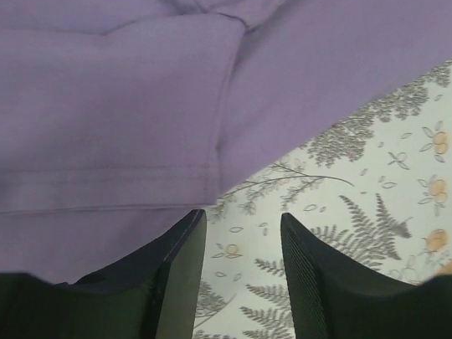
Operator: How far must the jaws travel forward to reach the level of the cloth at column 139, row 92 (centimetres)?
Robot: 5.3 cm
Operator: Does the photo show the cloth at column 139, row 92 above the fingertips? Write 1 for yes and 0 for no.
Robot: 1
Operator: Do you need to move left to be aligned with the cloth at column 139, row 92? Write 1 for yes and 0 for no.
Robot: 1
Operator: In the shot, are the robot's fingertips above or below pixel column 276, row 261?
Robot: above
